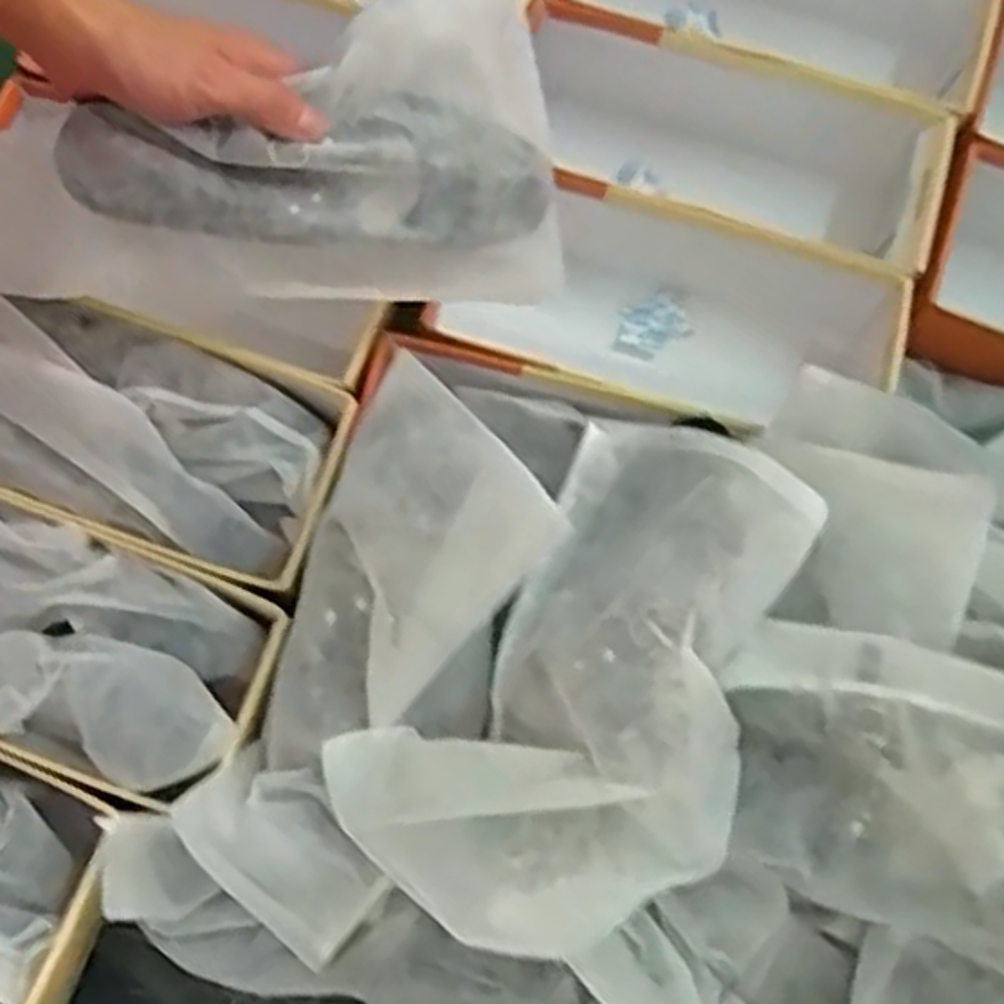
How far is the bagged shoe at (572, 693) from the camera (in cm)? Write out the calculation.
Edge pixels: (813, 493), (428, 914)
Physical size across the view: about 26.6 cm
Apparent size = sqrt((813 - 428)^2 + (914 - 493)^2) = 570 px
Focal length: about 1130 px
Distance = focal length * physical size / apparent size = 1130 * 26.6 / 570 = 52.7 cm
